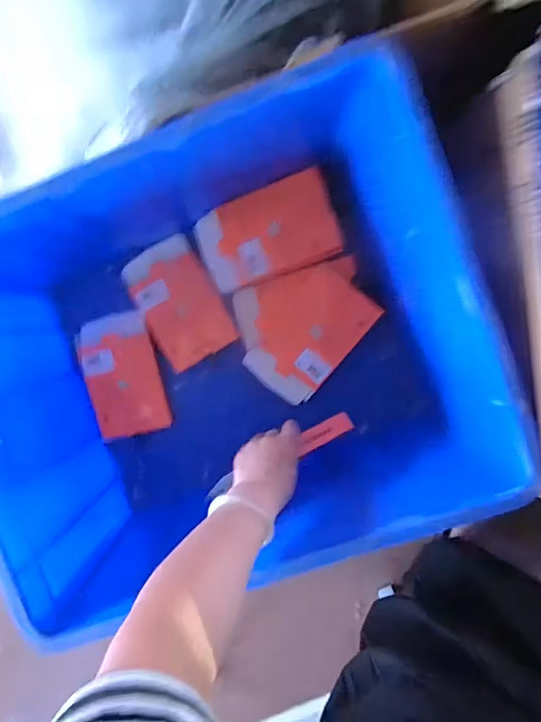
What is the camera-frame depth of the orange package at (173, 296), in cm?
82.6
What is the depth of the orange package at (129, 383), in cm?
83.4
